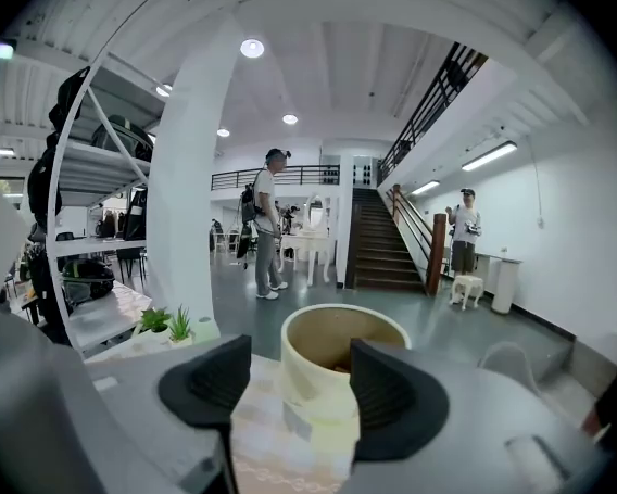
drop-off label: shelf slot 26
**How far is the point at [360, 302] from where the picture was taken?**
1.99 meters

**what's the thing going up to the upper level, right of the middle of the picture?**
it's a dark staircase with wooden railings.

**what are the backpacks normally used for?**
carrying belongings

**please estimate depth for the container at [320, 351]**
0.29 meters

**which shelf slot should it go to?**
shelf slot 26

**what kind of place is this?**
it's a large indoor room with white walls and a grey floor.

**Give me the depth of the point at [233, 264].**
3.56 meters

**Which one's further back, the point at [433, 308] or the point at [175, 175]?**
the point at [433, 308]

